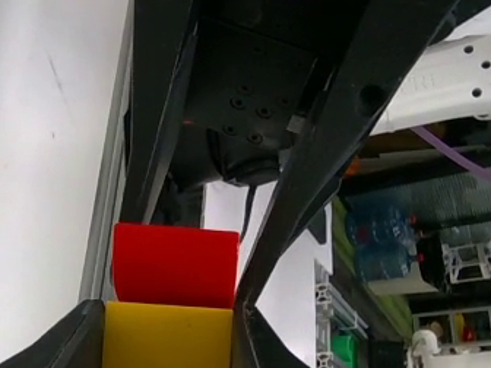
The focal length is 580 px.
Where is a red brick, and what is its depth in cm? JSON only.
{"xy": [176, 265], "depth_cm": 14.5}
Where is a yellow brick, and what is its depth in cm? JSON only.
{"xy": [167, 345], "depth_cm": 14.0}
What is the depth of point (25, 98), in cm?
44.1
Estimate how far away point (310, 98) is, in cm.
19.4
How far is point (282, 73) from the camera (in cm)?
19.0
